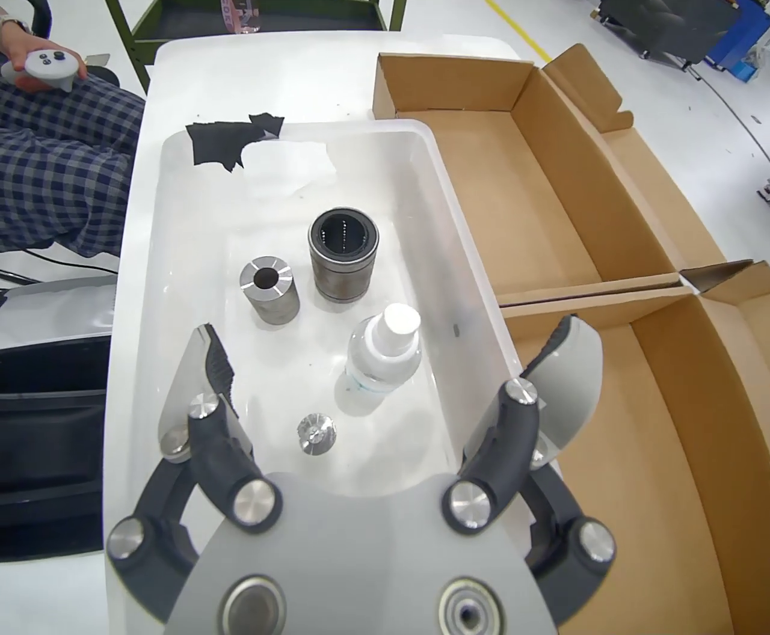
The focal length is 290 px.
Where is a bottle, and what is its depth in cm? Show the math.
Pixel: (242, 18)
Opposite edges: (223, 16), (259, 16)
Apparent size = 259 − 223 = 36 px
Physical size ≈ 9.6 cm
Distance = focal length × physical size / apparent size = 290 × 9.6 / 36 = 77.3 cm
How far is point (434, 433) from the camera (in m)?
0.23
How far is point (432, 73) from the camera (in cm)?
33.9
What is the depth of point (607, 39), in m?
2.23
